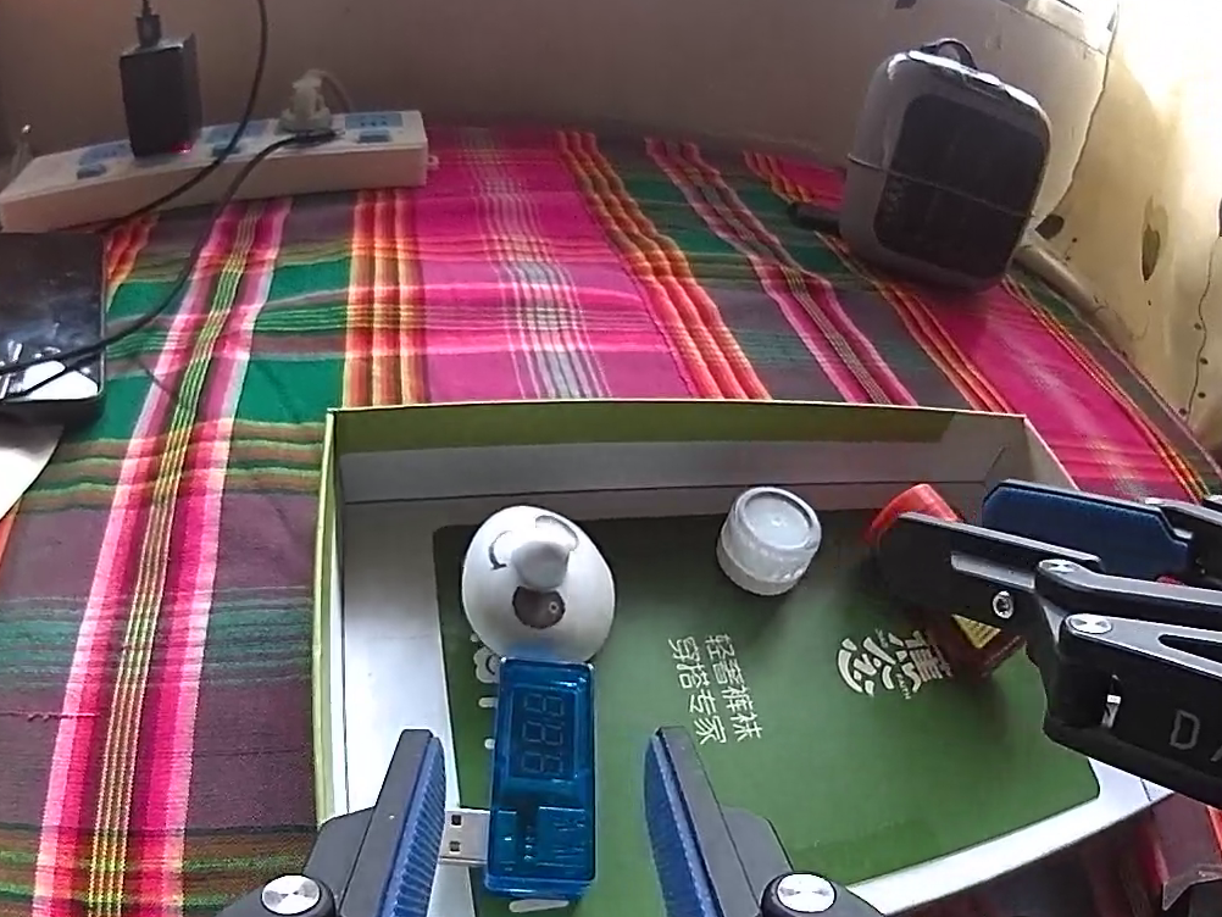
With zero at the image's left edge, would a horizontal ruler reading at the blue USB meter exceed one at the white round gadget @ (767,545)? No
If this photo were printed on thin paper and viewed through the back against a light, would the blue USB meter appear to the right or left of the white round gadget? Right
